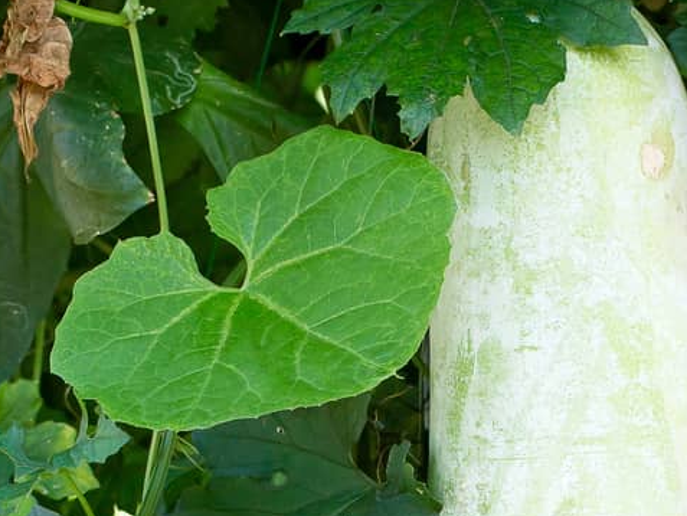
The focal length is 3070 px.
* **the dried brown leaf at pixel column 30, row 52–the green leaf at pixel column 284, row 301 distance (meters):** 0.25
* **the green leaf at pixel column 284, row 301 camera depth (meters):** 1.24
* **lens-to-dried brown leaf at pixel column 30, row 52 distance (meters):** 1.40
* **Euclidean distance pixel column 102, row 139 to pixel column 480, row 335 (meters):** 0.25
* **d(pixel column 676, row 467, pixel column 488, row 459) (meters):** 0.08
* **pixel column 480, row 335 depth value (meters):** 1.33
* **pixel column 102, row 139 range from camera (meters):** 1.46
